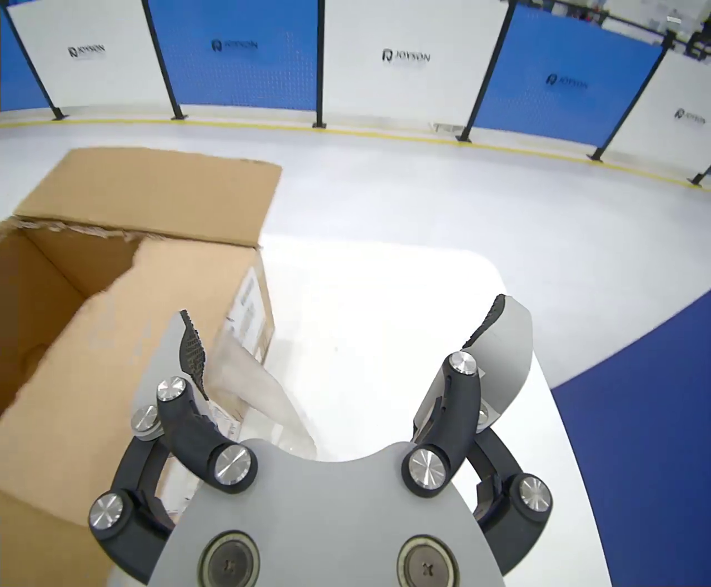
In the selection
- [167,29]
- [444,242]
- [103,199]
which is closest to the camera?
[103,199]

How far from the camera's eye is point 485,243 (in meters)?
1.614

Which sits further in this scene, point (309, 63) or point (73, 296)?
point (309, 63)

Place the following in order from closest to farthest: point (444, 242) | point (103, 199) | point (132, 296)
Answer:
point (132, 296) < point (103, 199) < point (444, 242)

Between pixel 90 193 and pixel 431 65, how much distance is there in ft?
9.332

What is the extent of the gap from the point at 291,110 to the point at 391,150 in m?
1.068

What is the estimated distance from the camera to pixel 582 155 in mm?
2543

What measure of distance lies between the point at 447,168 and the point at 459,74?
2.858ft

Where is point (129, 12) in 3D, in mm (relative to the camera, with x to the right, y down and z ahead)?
(-1654, -2323, 2042)

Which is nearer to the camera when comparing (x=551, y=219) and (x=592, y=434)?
(x=592, y=434)

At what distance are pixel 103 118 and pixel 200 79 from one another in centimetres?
110.9

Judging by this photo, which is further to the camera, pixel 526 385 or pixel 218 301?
pixel 526 385

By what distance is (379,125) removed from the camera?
258.6cm

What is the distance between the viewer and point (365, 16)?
198.7cm

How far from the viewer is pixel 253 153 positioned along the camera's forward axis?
2216 mm

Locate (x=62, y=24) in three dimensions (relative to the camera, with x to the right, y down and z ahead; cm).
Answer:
(-231.2, -234.0, 207.3)

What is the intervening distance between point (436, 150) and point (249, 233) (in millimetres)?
2654

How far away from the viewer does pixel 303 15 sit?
2019 millimetres

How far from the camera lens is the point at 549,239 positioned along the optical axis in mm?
1679

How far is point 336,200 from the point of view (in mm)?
1817

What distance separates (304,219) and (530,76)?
242.7 cm

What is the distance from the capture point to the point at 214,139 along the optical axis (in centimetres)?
236.8

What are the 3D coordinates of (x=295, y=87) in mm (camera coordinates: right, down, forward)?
(-338, -1870, 2416)
